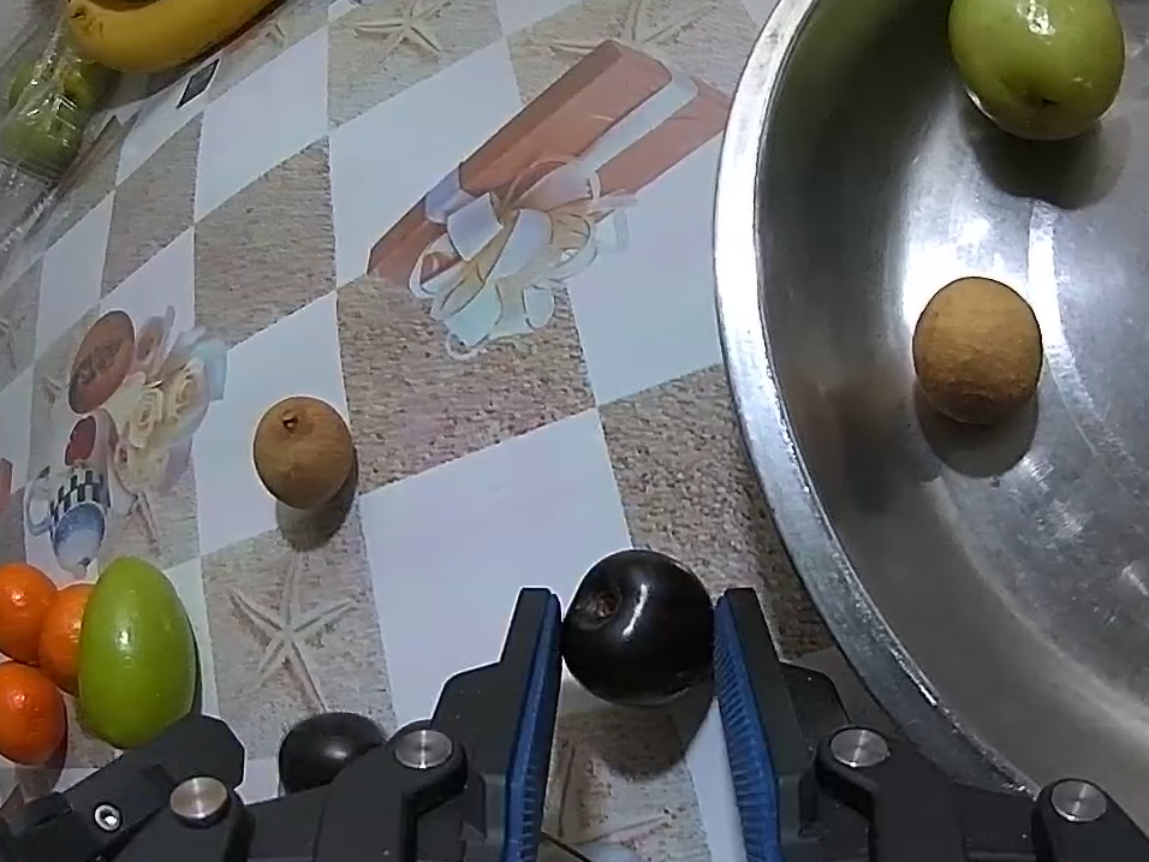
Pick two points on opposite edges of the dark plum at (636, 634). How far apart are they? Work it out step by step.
Physical size: about 2.7 cm
Endpoints: (630, 706), (644, 549)
Apparent size = sqrt((644 - 630)^2 + (706 - 549)^2) = 158 px
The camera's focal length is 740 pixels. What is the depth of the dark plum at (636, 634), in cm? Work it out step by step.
Distance = focal length * physical size / apparent size = 740 * 2.7 / 158 = 12.6 cm
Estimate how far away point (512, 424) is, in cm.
16.3
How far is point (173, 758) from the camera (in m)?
0.115
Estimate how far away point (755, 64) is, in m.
0.128
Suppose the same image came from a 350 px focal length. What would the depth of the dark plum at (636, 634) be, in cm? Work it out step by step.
Distance = focal length * physical size / apparent size = 350 * 2.7 / 158 = 6.0 cm
